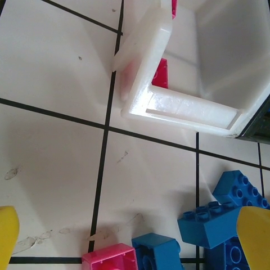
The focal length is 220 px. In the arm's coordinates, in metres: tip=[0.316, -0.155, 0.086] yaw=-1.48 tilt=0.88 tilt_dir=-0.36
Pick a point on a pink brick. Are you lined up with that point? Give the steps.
Pink brick: at (110, 260)
Where the gripper would land if it went straight down: (76, 211)
Gap right in the picture ≈ 0.021 m
Gap up in the picture ≈ -0.030 m
Picture right, in the arm's axes = (cos(yaw), sin(yaw)) = (cos(-1.48), sin(-1.48)) = (0.091, -0.996)
Picture up, in the arm's axes = (-sin(yaw), cos(yaw)) = (0.996, 0.091)
Move = gap right × picture right + gap up × picture up = 0.021 × (0.091, -0.996) + (-0.030) × (0.996, 0.091) = (-0.028, -0.024) m
New position = tip + move = (0.316, -0.155) + (-0.028, -0.024) = (0.288, -0.179) m
Distance to move = √((-0.028)² + (-0.024)²) = 0.037 m
Lined up (within 0.02 m)? 0.037 ≥ 0.02, so no
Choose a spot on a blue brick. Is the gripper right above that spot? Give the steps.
Blue brick: at (156, 253)
Where the gripper would land if it went straight down: (76, 211)
Gap right in the picture ≈ 0.046 m
Gap up in the picture ≈ -0.025 m
Picture right, in the arm's axes = (cos(yaw), sin(yaw)) = (cos(-1.48), sin(-1.48)) = (0.091, -0.996)
Picture up, in the arm's axes = (-sin(yaw), cos(yaw)) = (0.996, 0.091)
Move = gap right × picture right + gap up × picture up = 0.046 × (0.091, -0.996) + (-0.025) × (0.996, 0.091) = (-0.021, -0.048) m
New position = tip + move = (0.316, -0.155) + (-0.021, -0.048) = (0.295, -0.203) m
Distance to move = √((-0.021)² + (-0.048)²) = 0.052 m
Lined up (within 0.02 m)? 0.052 ≥ 0.02, so no
